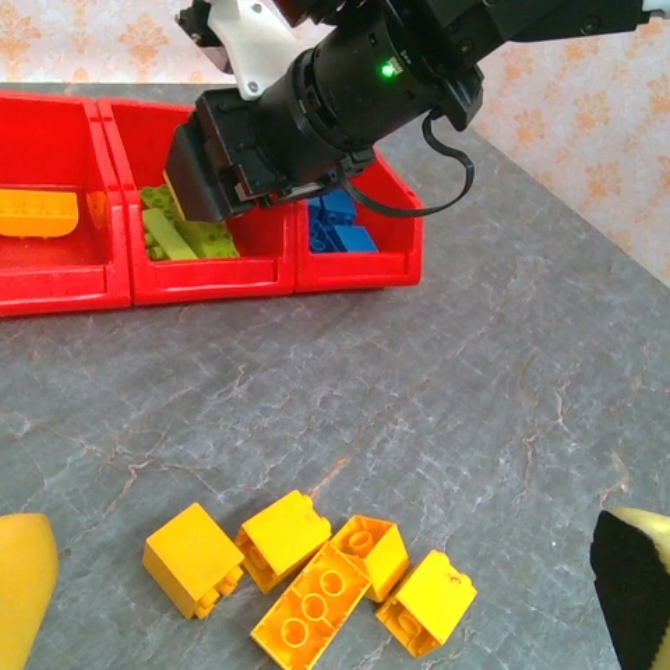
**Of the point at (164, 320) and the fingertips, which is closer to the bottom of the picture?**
The fingertips

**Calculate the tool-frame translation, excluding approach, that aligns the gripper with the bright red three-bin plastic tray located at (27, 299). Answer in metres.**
Left 0.183 metres; down 0.056 metres

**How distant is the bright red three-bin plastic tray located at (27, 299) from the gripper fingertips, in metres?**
Approximately 0.311 metres

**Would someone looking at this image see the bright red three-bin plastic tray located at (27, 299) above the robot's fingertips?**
Yes

